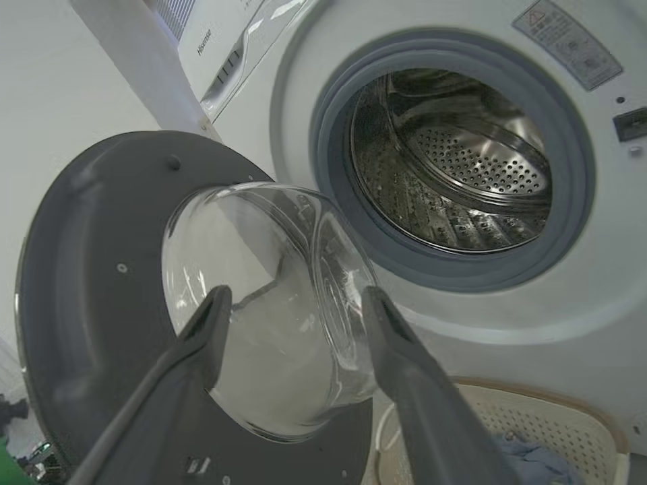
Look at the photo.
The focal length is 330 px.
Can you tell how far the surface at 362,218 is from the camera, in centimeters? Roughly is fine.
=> The surface at 362,218 sits about 52 centimeters away.
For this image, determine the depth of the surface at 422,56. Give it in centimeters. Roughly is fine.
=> It's about 31 centimeters away.
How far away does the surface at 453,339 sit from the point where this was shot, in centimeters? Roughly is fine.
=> 52 centimeters or so.
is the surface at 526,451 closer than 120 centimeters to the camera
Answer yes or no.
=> Yes.
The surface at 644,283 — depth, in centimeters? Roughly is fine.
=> 31 centimeters from the camera.
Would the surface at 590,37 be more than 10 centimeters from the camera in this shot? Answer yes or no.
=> Yes.
